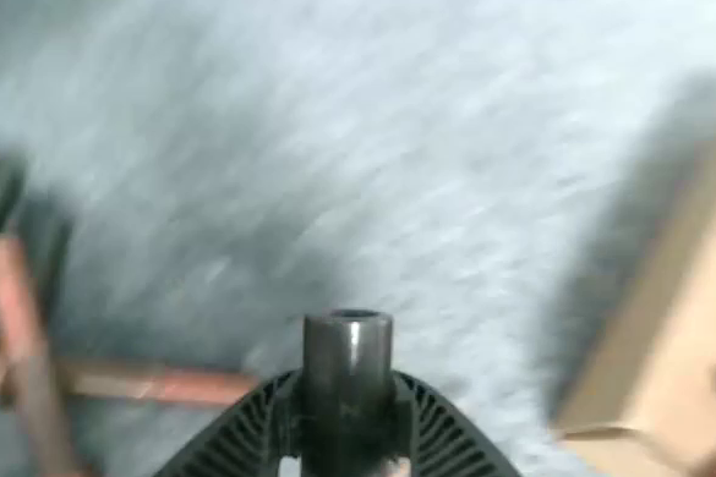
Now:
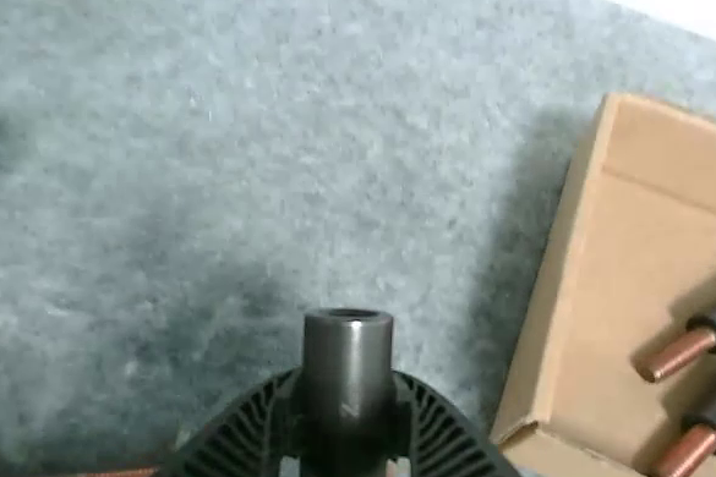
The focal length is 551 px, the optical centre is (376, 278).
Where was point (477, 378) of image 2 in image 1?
[555, 357]
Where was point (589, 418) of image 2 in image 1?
[657, 424]
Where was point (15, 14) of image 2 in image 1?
out of view
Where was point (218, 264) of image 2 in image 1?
[312, 176]
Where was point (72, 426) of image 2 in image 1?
[146, 317]
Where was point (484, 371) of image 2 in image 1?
[562, 351]
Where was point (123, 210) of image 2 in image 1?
[220, 92]
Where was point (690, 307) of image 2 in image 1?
out of view
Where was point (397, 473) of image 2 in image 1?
hidden
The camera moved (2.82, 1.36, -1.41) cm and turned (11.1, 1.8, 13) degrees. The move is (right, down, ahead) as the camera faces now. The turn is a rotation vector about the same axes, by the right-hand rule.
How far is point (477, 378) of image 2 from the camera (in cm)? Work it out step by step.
In image 1: (555, 357)
Lens distortion: small
Corrected for the turn = (555, 357) rotated by (-11.1, -1.8, -13) degrees = (569, 425)
Disparity in x = 569 − 477 = 92 px
Pixels from centre = 569 − 376 = 193 px
Depth = (focal length × move right − pixels from centre × move ahead) / disparity = (551 × 2.82 − 193 × (-1.41)) / 92 = (1553.82 − (-272.13)) / 92 = 1825.95 / 92 = 19.8 cm
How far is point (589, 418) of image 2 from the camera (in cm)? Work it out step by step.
In image 1: (657, 424)
Lens distortion: small
Corrected for the turn = (657, 424) rotated by (-11.1, -1.8, -13) degrees = (691, 471)
Disparity in x = 691 − 589 = 102 px
Pixels from centre = 691 − 376 = 315 px
Depth = (focal length × move right − pixels from centre × move ahead) / disparity = (551 × 2.82 − 315 × (-1.41)) / 102 = (1553.82 − (-444.15)) / 102 = 1997.97 / 102 = 19.6 cm
